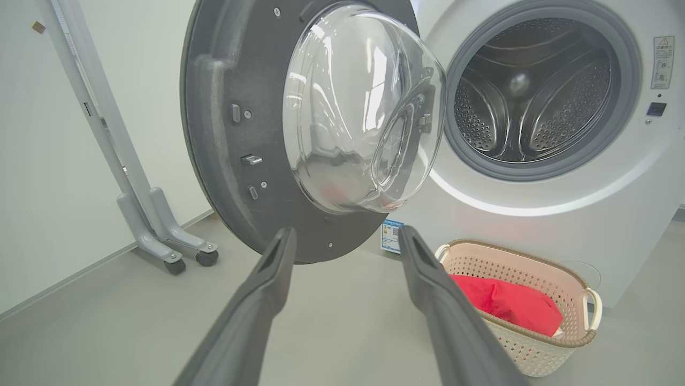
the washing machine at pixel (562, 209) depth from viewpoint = 49cm
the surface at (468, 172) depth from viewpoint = 56cm
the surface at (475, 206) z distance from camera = 57cm
